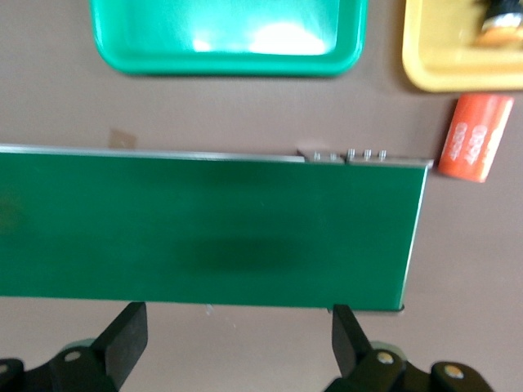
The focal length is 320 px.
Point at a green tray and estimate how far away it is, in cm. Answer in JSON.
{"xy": [193, 37], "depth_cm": 31.2}
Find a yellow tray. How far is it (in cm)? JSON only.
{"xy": [442, 59], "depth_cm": 31.9}
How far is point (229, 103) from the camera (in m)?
0.332
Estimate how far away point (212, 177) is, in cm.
28.0
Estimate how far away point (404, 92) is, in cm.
32.9
